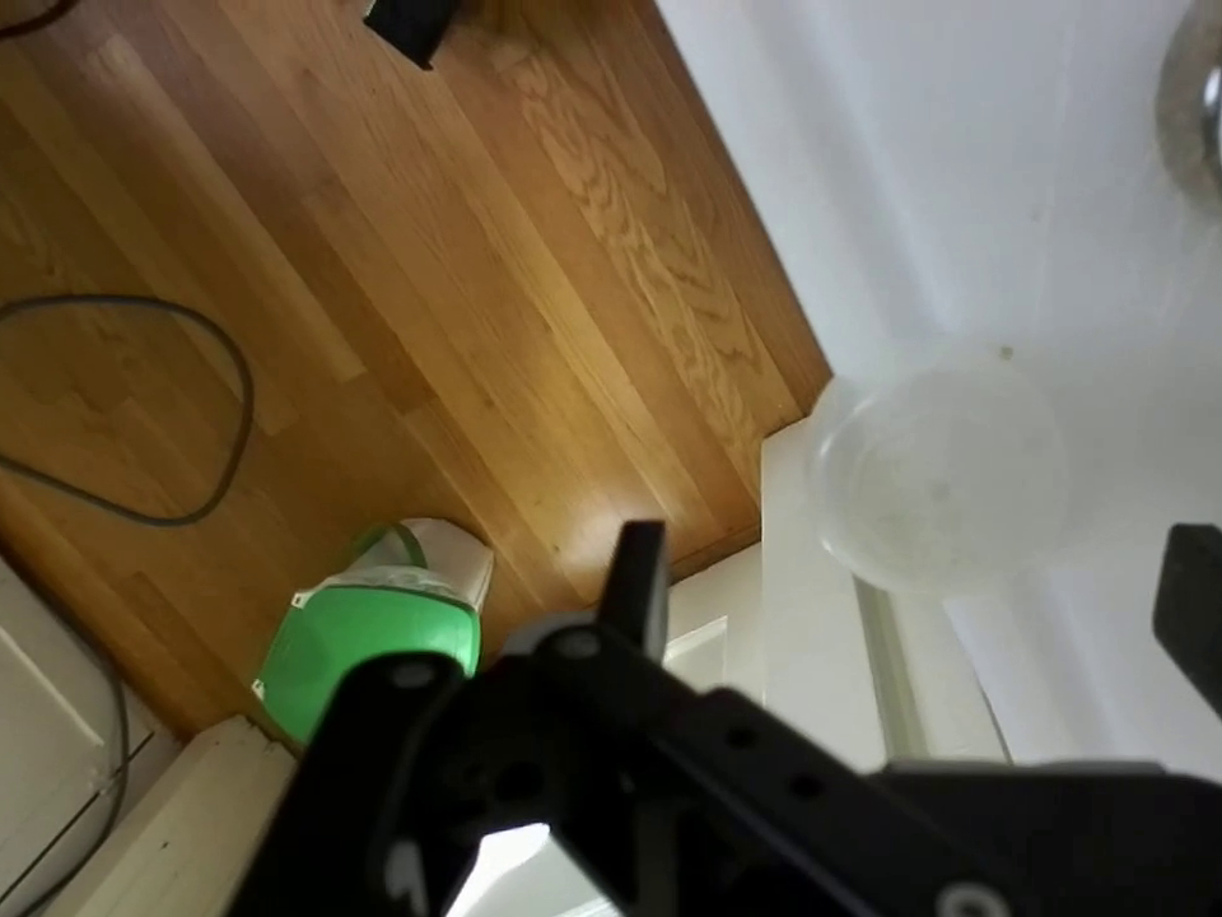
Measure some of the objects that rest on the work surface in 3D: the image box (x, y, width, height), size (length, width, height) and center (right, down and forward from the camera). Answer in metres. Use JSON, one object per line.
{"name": "clear plastic lid", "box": [810, 343, 258, 253], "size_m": [0.047, 0.043, 0.020], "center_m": [0.060, 0.004, 0.162]}

